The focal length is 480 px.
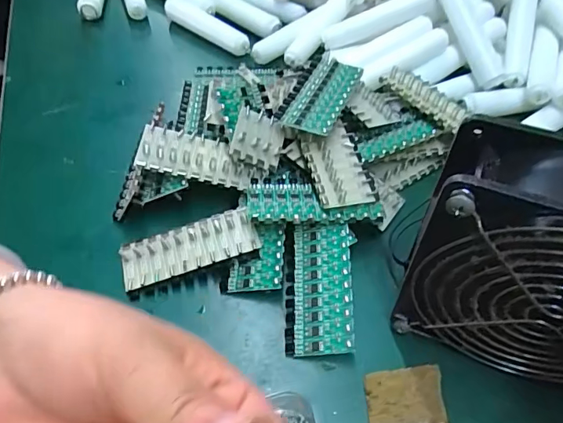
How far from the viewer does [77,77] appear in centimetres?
38.8

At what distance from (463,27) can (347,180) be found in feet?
0.551

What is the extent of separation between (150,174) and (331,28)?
0.184m

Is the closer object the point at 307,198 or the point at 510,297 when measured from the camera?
the point at 510,297

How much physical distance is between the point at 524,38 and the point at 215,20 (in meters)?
0.240

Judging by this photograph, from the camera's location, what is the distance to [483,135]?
18.8 centimetres

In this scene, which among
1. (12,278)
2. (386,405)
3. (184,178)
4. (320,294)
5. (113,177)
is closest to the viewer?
(12,278)

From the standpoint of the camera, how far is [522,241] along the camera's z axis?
0.556ft

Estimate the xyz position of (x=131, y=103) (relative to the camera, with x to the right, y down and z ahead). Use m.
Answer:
(-0.112, -0.080, 0.364)

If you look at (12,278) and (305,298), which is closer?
(12,278)

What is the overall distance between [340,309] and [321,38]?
0.724ft

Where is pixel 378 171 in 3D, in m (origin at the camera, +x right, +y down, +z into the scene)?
(0.063, -0.026, 0.316)

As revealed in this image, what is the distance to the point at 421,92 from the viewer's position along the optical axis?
1.063 feet

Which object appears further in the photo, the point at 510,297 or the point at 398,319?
the point at 398,319

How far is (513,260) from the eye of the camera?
178 millimetres

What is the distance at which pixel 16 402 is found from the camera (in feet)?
0.490

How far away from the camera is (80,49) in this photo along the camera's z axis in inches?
16.22

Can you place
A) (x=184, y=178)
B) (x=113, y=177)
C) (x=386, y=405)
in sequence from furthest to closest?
(x=113, y=177) > (x=184, y=178) > (x=386, y=405)

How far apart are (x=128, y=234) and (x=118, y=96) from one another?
12.5 cm

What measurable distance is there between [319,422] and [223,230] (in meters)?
0.118

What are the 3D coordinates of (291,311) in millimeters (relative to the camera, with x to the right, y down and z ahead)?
(5, 54, 260)

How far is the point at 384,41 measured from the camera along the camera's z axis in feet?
1.166

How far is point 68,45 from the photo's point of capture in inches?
16.29
